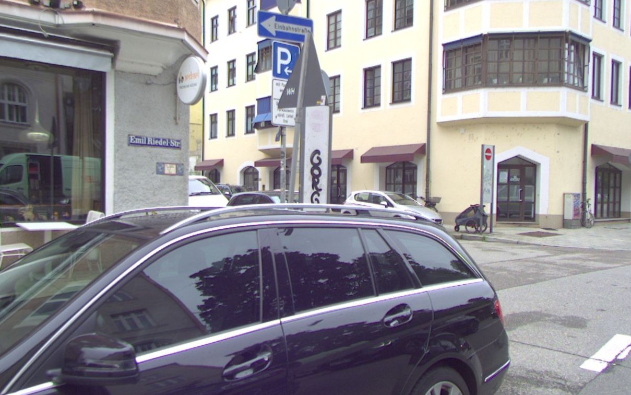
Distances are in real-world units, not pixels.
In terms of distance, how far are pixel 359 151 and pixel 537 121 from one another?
7992mm

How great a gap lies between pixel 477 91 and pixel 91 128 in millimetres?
15426

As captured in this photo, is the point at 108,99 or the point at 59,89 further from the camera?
the point at 59,89

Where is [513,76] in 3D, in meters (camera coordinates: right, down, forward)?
(7.26, -4.30, 19.92)

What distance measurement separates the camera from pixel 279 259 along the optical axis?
390cm

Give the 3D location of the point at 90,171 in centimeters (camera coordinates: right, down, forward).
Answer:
(-388, -44, 863)

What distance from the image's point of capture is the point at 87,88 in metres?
8.65

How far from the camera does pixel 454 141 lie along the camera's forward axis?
21324 mm

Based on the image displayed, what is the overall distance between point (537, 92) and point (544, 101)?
38 centimetres

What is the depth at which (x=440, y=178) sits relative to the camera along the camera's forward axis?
21.9m

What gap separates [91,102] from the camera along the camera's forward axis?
8676 millimetres

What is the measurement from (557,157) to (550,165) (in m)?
0.35

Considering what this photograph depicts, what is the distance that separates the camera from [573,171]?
21.0 metres

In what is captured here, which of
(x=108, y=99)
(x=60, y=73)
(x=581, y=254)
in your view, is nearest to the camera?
(x=108, y=99)

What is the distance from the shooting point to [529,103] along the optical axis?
65.0ft

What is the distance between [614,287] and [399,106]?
1558 centimetres

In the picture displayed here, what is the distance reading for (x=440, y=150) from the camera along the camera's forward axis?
71.6ft

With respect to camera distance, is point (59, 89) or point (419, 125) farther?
point (419, 125)

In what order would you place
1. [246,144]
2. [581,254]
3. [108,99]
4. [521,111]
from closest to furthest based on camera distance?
[108,99] → [581,254] → [521,111] → [246,144]

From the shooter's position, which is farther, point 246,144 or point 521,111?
point 246,144

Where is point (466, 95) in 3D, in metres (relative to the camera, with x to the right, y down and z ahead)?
(5.74, -3.78, 20.52)

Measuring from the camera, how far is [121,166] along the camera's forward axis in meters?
8.41

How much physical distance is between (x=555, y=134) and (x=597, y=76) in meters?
4.47
